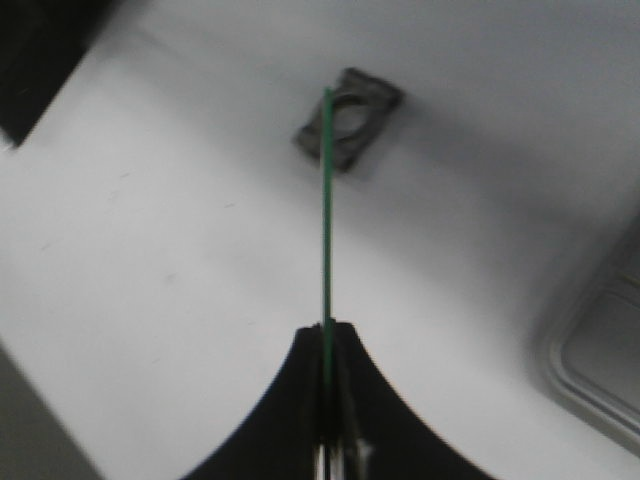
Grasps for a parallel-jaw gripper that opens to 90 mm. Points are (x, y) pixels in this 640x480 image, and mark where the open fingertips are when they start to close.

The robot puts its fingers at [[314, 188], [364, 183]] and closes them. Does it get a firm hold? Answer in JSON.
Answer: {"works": true}

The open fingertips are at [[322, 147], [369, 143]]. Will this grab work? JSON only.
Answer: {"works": true}

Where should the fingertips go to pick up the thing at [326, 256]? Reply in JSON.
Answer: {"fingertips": [[305, 198], [368, 199]]}

